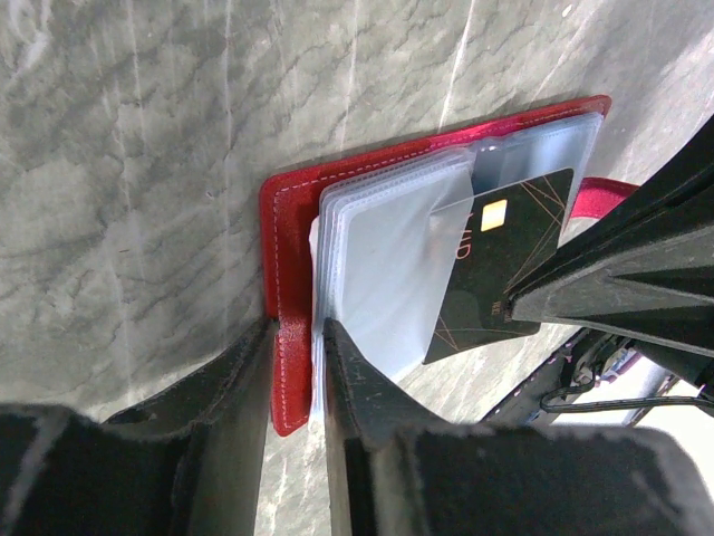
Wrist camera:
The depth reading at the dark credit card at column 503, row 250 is 19.3 centimetres.
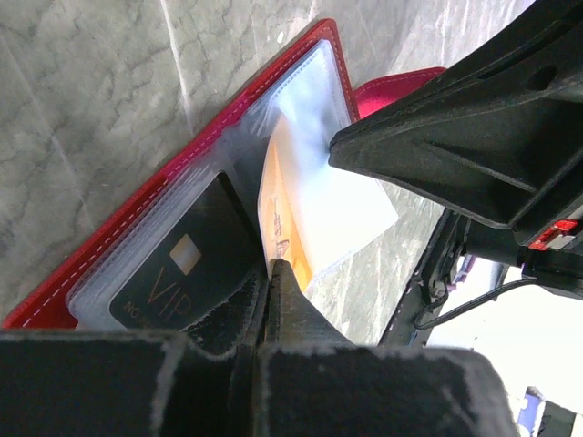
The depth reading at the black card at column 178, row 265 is 11.7 centimetres.
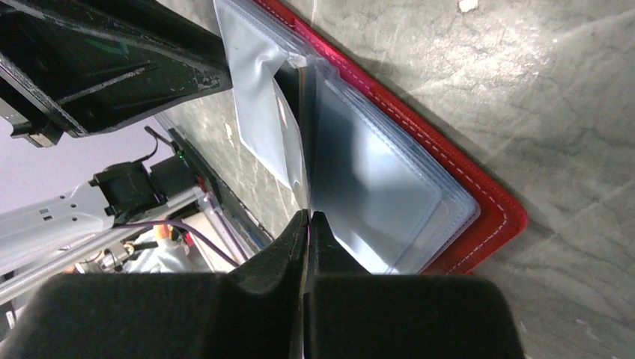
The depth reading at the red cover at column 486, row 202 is 8.7 centimetres.
